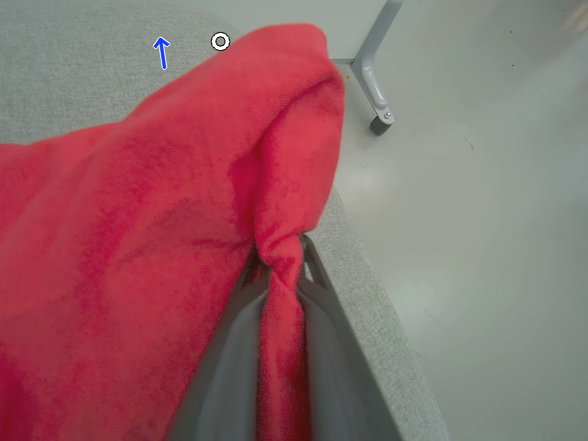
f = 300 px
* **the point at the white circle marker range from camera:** 26.3 centimeters
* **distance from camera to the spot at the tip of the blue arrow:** 23.1 centimeters
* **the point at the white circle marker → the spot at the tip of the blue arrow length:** 5.4 centimeters
